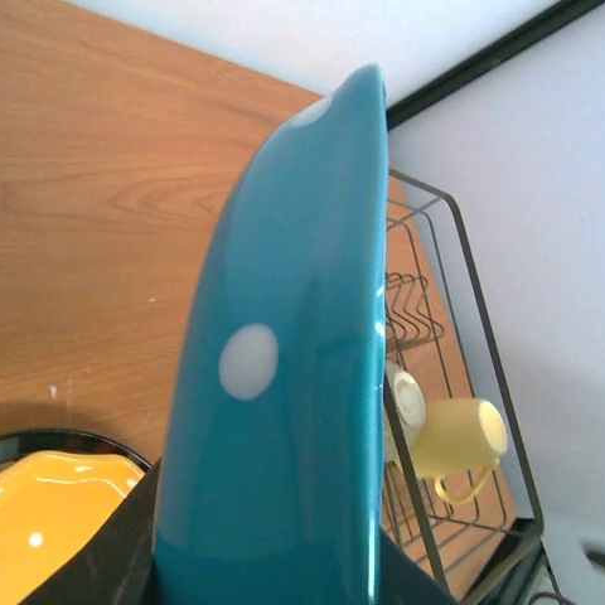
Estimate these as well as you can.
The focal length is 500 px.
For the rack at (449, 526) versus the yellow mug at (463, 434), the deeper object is the rack.
